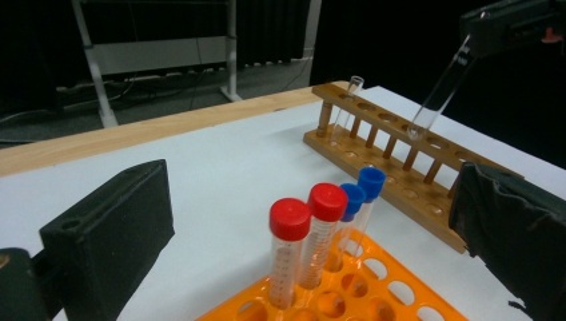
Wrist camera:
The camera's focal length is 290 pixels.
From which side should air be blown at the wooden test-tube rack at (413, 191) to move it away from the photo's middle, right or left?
left
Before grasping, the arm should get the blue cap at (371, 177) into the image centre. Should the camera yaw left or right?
right
